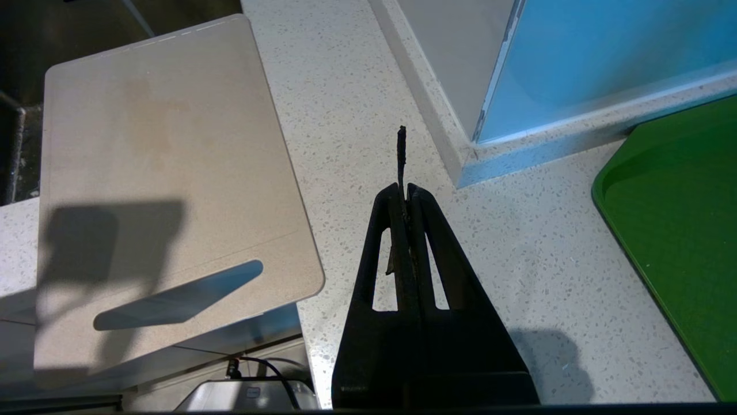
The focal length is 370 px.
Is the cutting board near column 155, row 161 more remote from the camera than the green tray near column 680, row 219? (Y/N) Y.
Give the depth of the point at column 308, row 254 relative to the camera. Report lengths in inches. ~13.7 inches.
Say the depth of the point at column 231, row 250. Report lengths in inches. ~14.0 inches.
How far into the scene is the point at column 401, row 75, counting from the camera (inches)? ~17.0 inches.
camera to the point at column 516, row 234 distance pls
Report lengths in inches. ~13.6 inches.
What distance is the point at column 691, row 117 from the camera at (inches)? ~13.9 inches.
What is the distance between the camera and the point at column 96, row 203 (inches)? ~15.1 inches.
